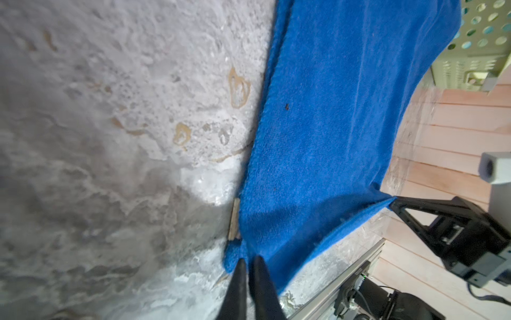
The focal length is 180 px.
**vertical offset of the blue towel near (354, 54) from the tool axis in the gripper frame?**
Up 9.6 cm

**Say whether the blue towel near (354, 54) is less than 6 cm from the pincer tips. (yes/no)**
No

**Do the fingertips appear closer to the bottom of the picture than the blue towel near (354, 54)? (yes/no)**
Yes

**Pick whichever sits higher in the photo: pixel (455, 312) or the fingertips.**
The fingertips

